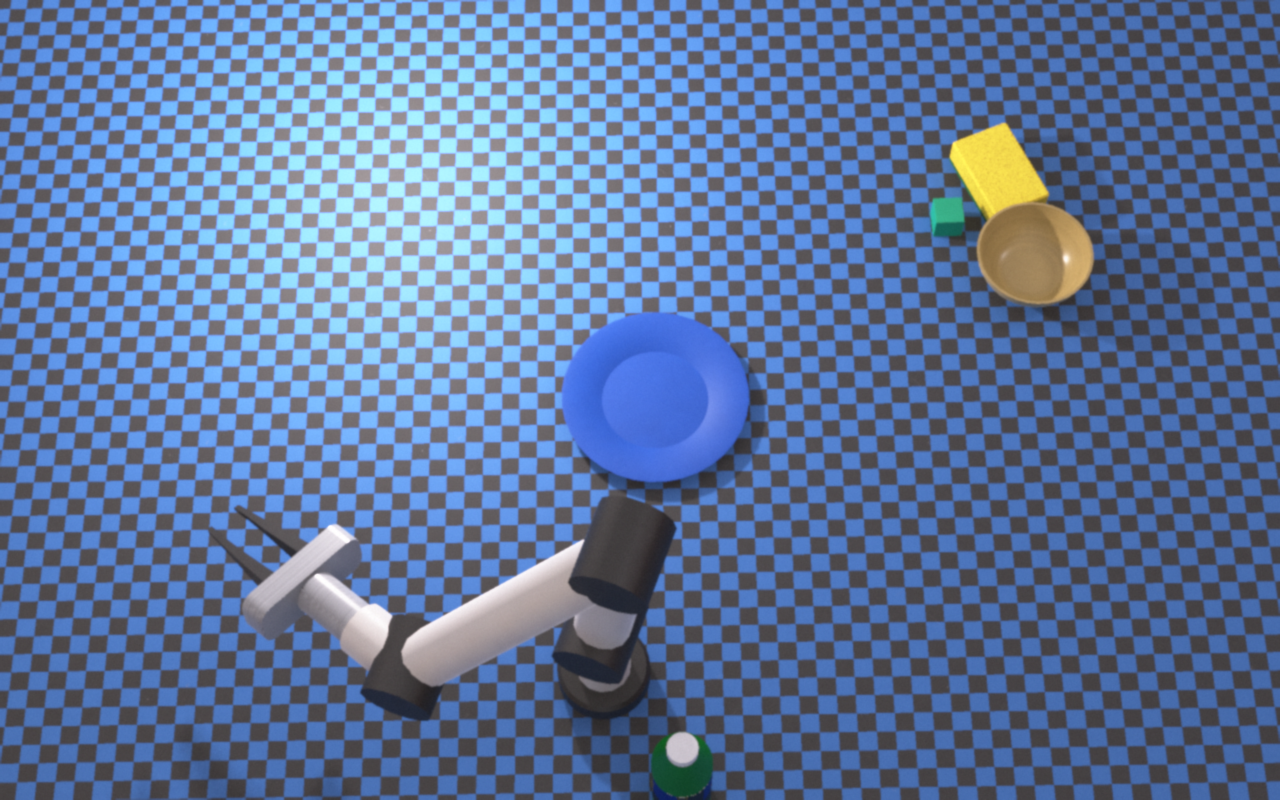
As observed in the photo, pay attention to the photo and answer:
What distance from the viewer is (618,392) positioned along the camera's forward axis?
7.607 feet

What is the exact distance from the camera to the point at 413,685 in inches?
78.25

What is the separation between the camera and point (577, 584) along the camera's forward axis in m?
1.823

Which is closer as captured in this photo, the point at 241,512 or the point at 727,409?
the point at 241,512

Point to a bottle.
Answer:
[681,768]

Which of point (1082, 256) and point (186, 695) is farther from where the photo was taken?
point (1082, 256)

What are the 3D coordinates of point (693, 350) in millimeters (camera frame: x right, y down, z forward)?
(60, -55, 2334)

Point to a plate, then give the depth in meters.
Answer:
(655, 397), 2.315 meters

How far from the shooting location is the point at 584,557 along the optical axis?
181.2 centimetres

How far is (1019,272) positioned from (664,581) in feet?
1.799

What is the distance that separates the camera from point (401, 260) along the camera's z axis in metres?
2.397

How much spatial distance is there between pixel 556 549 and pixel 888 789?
0.432m

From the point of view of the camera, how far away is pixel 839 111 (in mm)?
2476

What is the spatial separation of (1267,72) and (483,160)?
93.8cm

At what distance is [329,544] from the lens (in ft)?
6.873

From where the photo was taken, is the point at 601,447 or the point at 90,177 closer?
the point at 601,447

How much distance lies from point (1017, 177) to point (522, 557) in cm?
71.6

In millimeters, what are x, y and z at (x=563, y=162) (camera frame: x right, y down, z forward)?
(-90, -278, 2450)

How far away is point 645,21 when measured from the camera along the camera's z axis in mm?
2533
